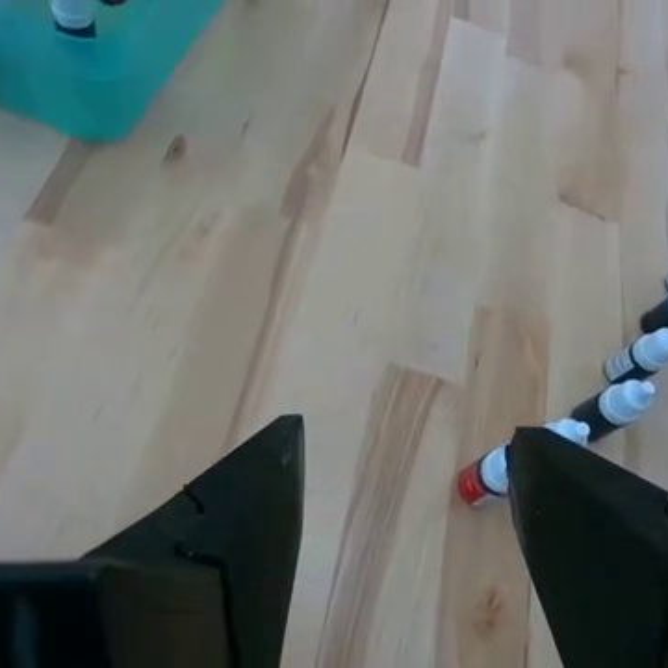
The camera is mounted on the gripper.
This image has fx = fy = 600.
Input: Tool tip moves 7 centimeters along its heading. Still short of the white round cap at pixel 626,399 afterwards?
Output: Yep.
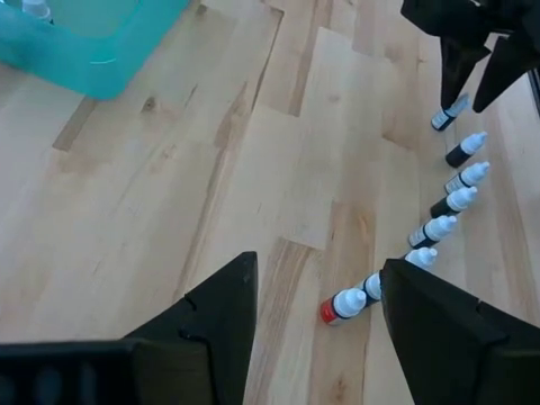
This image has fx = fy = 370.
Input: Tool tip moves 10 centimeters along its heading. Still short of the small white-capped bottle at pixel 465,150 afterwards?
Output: Yep.
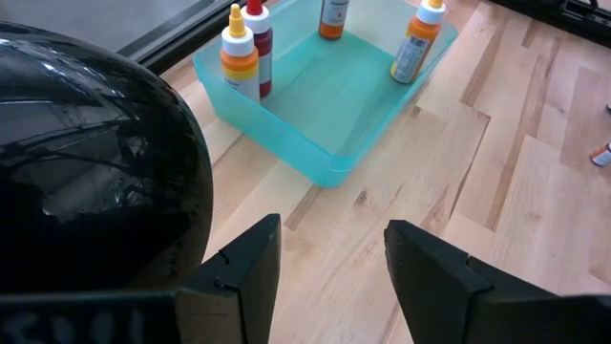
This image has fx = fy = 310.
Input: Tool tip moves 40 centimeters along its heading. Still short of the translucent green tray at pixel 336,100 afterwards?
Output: Nope.
